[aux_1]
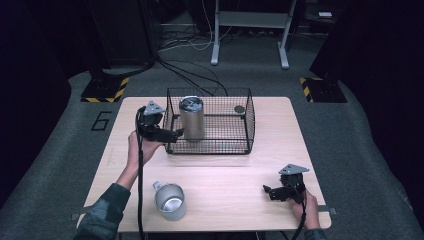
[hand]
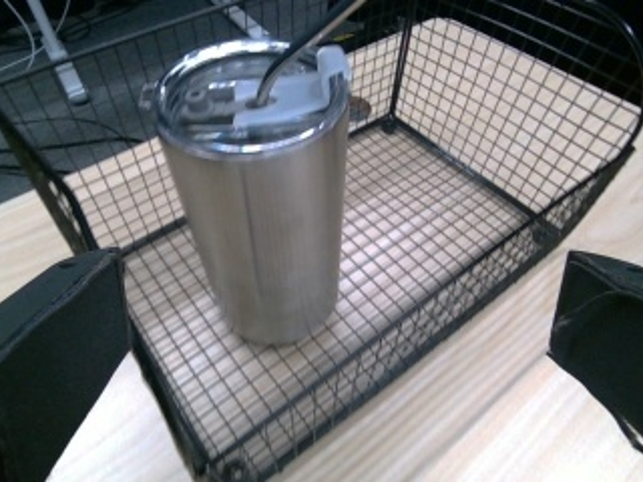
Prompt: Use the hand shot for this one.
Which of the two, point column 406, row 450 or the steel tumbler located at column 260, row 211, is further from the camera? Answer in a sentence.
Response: My answer is point column 406, row 450.

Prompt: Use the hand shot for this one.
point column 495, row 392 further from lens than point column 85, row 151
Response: No.

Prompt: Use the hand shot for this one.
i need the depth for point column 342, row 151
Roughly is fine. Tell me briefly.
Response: Around 0.19 m.

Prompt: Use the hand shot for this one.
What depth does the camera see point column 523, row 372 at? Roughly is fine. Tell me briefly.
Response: Maybe 0.30 m.

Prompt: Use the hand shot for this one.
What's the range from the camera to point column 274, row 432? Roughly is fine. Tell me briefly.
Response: 0.27 m from the camera.

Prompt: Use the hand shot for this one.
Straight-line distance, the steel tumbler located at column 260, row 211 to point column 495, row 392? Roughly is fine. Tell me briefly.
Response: Close to 0.21 m.

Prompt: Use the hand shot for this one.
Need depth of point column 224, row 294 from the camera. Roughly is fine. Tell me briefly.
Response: Close to 0.25 m.

